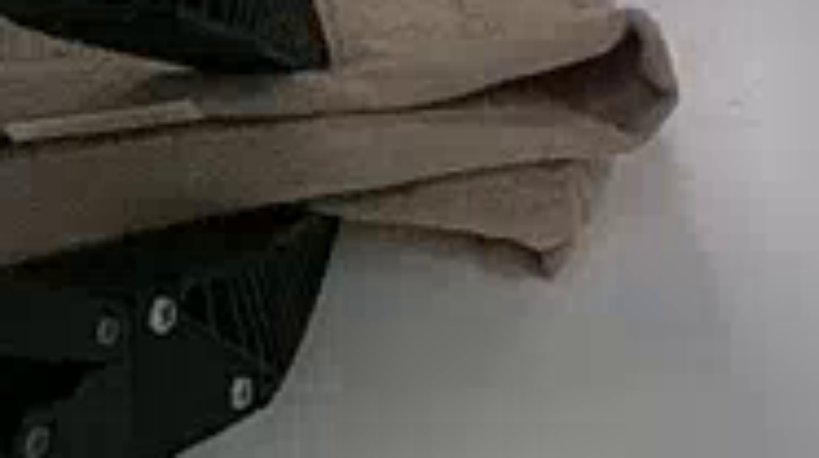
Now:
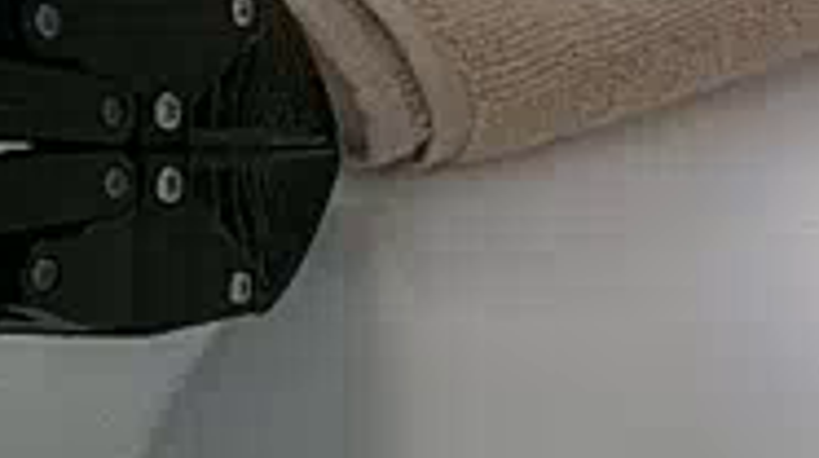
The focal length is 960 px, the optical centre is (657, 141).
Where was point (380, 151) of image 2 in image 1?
moved
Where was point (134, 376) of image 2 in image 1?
out of view
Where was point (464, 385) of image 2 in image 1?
hidden
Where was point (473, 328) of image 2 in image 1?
out of view
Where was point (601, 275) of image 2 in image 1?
out of view
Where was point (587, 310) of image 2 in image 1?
out of view
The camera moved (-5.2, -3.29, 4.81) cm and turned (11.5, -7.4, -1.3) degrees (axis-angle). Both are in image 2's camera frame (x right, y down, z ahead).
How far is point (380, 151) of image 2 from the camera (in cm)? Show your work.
In image 1: it moved, so can't triangulate
Depth by eye ~ 20.4 cm
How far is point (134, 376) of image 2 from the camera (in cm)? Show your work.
In image 1: out of view, so can't triangulate
Depth by eye ~ 16.4 cm
